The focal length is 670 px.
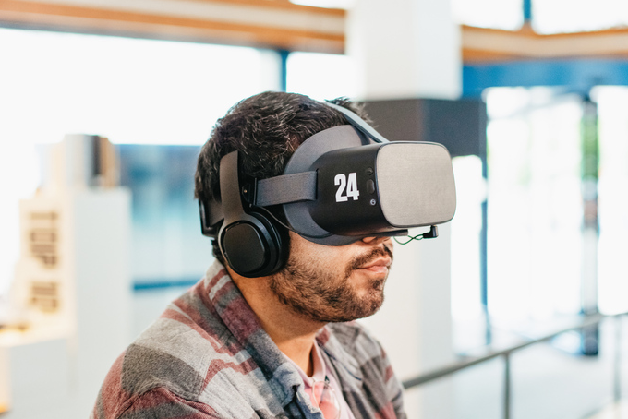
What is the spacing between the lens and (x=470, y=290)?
6066mm

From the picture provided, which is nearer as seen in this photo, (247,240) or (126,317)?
(247,240)

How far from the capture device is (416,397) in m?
3.07

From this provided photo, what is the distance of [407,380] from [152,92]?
4.12 metres

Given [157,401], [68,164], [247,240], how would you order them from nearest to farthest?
[157,401] < [247,240] < [68,164]

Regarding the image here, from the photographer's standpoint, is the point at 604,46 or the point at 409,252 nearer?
the point at 409,252

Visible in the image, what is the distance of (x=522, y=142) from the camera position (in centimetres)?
572

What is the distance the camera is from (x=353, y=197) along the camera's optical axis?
2.98 feet

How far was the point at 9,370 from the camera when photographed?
3380 mm

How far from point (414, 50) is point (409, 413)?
1.62m

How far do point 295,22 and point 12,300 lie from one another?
2859mm

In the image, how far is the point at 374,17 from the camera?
2995 mm

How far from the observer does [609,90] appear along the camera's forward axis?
5.06 meters

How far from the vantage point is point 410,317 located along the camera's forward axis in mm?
3000

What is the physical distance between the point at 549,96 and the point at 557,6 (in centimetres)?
71

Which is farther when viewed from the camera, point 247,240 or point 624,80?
point 624,80

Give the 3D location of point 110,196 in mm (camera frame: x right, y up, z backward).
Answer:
(-1237, 81, -4063)

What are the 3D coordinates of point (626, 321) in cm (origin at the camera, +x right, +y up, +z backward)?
(265, -95, -572)

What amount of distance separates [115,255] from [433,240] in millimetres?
2078

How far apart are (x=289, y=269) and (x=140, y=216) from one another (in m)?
4.82

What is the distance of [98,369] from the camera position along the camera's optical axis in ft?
13.0

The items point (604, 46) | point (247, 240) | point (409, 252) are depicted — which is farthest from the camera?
point (604, 46)

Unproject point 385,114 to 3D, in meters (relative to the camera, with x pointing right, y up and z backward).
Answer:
(0.16, 0.21, -1.51)
